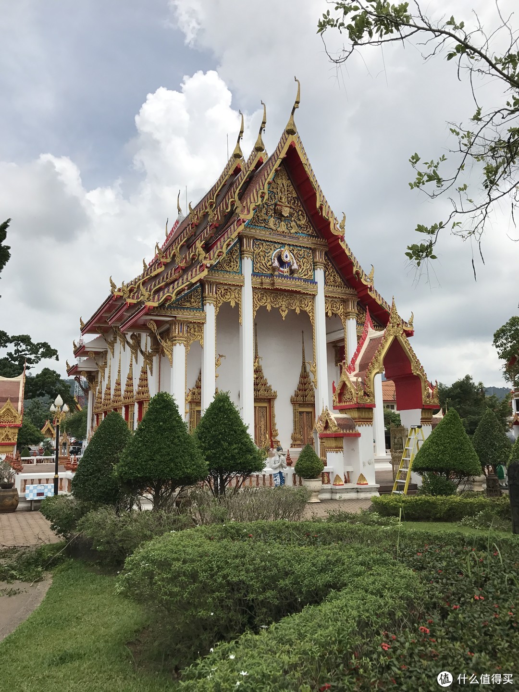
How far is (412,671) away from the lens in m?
2.43

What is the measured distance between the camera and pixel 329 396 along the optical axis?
16719 millimetres

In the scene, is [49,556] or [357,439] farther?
[357,439]

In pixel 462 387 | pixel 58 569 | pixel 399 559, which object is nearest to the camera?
pixel 399 559

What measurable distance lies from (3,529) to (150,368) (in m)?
6.87

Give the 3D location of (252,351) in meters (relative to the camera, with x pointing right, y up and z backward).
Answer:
(-0.21, -0.14, -15.70)

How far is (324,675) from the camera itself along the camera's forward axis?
2.45 m

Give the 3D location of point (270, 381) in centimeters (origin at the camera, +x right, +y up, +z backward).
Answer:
(36, -115, -1777)

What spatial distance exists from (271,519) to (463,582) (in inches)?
160

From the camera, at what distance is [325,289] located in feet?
56.4

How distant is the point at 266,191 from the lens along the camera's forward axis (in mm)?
15758

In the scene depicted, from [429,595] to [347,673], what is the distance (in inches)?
44.7

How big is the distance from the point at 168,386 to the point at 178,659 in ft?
38.9

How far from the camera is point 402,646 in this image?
269 centimetres

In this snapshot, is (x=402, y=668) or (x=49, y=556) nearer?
(x=402, y=668)

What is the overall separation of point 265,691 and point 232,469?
6698 mm

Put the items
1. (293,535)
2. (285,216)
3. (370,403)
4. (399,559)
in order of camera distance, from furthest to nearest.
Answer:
(285,216), (370,403), (293,535), (399,559)

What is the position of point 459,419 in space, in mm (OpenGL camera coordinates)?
(3772, -1381, -10398)

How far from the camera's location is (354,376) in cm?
1306

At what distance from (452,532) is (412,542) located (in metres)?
0.69

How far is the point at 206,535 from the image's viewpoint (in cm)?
520

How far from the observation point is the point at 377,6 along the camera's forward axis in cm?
382
